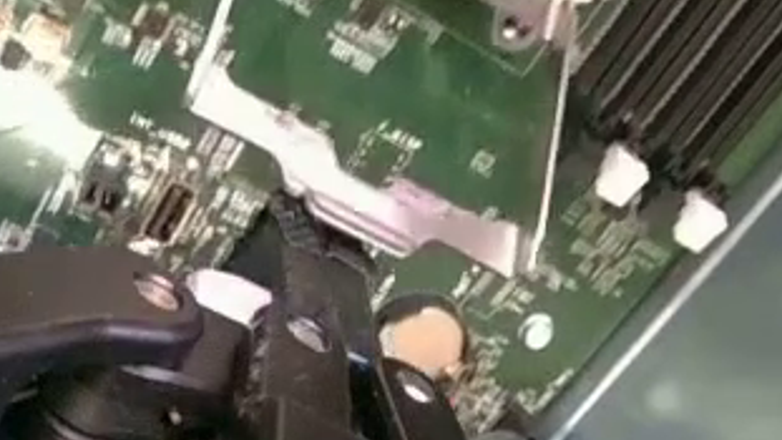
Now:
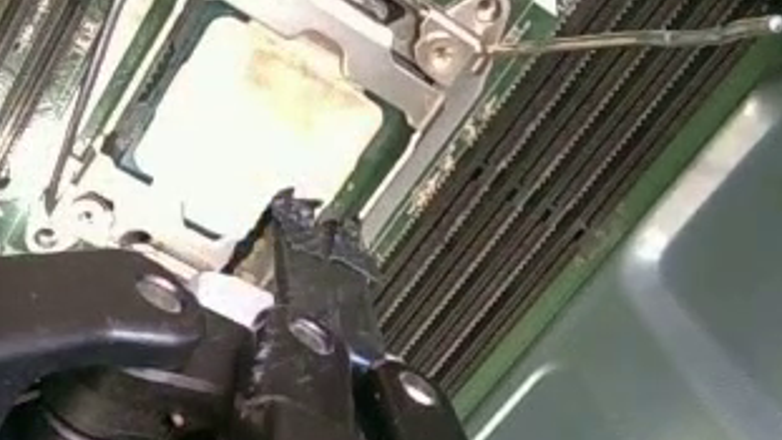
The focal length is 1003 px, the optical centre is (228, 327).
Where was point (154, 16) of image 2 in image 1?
out of view
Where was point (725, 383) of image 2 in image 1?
out of view
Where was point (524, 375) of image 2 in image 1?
out of view
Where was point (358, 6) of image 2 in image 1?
out of view
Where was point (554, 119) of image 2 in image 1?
out of view
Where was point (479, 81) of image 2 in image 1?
out of view
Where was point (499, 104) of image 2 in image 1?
out of view
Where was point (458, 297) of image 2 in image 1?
out of view
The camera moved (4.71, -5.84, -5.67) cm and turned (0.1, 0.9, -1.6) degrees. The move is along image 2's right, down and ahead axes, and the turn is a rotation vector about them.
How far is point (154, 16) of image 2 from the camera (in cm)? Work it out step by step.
Match in image 1: out of view, so can't triangulate
Estimated depth ≈ 20.5 cm
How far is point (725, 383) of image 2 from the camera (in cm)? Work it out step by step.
Match in image 1: out of view, so can't triangulate
Estimated depth ≈ 19.6 cm
